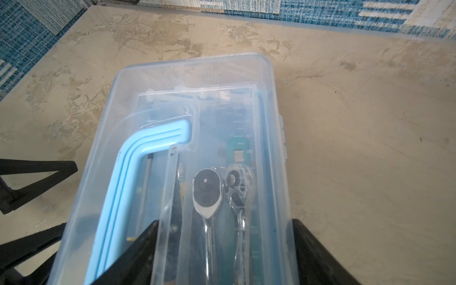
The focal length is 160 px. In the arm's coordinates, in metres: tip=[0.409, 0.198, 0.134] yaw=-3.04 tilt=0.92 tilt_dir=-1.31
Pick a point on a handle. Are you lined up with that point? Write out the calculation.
Handle: at (138, 157)
Spot straight below the gripper: (243, 225)
Offset right in the image ≈ -0.067 m
Offset up in the image ≈ 0.048 m
Image right, in the arm's axes = (cos(yaw), sin(yaw)) = (cos(-3.04), sin(-3.04)) = (-0.995, -0.101)
Image up, in the arm's axes = (-sin(yaw), cos(yaw)) = (0.101, -0.995)
Move = offset right × image right + offset up × image up = -0.067 × (-0.995, -0.101) + 0.048 × (0.101, -0.995) = (0.072, -0.041) m
New position = tip + move = (0.409, 0.198) + (0.072, -0.041) = (0.481, 0.157) m
Distance to move = √(0.072² + (-0.041)²) = 0.083 m
Lined up (within 0.02 m)? 0.083 ≥ 0.02, so no
